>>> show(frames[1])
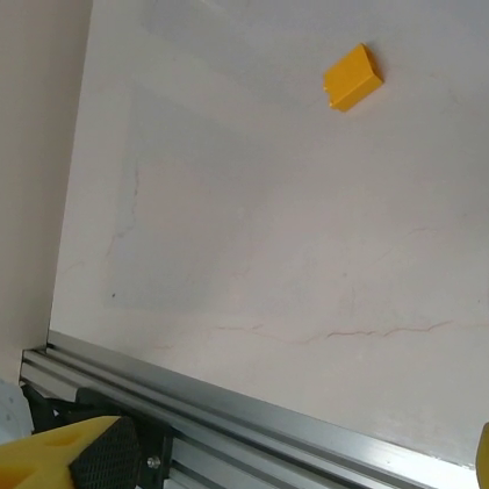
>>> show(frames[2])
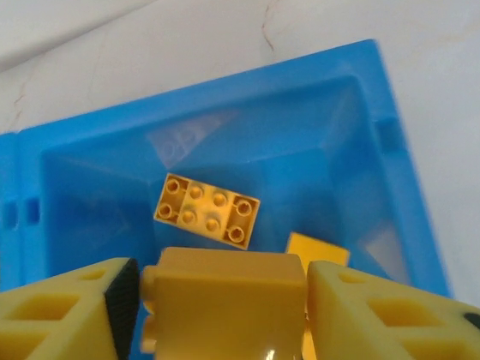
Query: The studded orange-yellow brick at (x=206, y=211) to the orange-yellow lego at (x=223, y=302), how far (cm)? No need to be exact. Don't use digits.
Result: Thirteen centimetres
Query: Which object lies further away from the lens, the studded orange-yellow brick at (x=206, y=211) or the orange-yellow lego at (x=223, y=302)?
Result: The studded orange-yellow brick
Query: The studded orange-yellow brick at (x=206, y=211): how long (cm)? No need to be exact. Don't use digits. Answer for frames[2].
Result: Six centimetres
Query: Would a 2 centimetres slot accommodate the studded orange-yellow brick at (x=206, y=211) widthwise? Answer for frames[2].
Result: No
